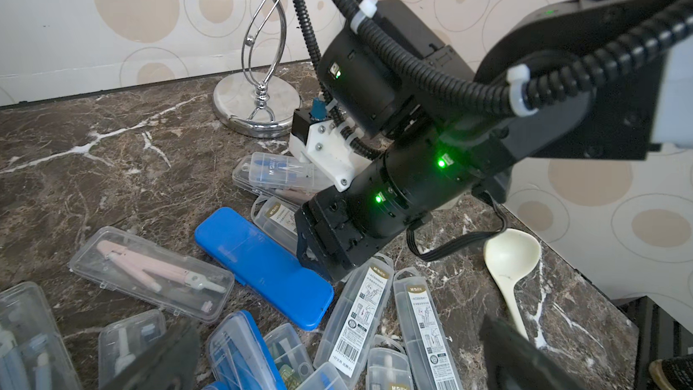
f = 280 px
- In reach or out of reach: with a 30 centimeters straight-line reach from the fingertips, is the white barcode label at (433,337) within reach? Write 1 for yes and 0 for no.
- 1
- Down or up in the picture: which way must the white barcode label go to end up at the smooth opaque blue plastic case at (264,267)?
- up
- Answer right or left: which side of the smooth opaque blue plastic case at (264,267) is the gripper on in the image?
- right
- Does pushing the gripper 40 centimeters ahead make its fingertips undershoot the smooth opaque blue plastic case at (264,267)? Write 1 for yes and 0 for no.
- 0
